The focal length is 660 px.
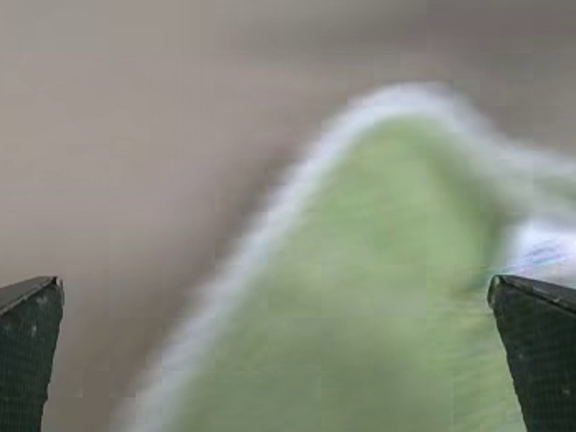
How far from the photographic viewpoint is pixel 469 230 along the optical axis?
0.23m

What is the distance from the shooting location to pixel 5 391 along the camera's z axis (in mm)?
75

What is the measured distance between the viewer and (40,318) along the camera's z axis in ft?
0.30

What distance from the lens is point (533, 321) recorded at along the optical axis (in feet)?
0.32

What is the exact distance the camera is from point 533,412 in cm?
9.5

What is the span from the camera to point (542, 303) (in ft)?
0.31

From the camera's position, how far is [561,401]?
0.286 feet
